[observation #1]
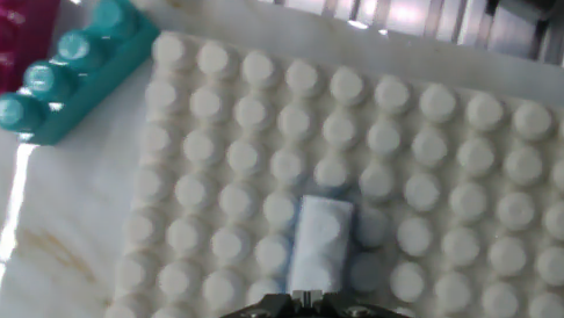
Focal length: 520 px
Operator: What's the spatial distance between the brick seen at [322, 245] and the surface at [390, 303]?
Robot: 6.9 cm
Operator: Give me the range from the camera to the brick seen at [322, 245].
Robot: 34.3 cm
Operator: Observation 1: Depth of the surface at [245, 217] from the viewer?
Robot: 37.5 cm
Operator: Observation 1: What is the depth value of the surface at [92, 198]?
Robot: 42.3 cm
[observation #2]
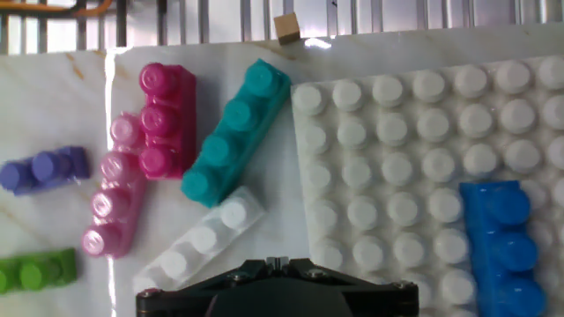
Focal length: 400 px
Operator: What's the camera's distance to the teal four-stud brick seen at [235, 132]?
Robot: 31.9 cm
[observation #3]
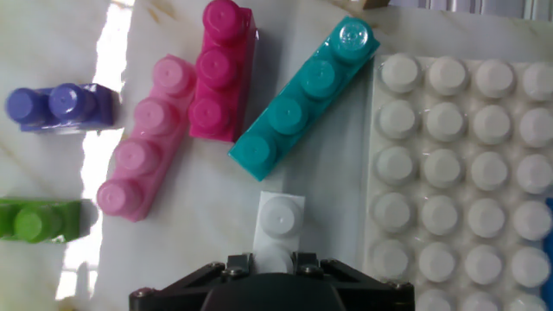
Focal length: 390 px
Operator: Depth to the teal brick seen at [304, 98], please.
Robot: 26.2 cm
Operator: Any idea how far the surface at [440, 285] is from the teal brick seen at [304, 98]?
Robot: 15.9 cm
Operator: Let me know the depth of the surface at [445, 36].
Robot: 30.6 cm
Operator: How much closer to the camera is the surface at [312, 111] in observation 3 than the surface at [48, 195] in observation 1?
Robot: 16.2 cm
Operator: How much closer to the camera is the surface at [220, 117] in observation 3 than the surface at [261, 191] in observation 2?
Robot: 11.1 cm
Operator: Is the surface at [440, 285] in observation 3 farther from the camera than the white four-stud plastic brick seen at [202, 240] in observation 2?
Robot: no
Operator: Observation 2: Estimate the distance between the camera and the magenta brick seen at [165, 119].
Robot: 31.5 cm
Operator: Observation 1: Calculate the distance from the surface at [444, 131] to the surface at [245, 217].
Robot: 15.2 cm
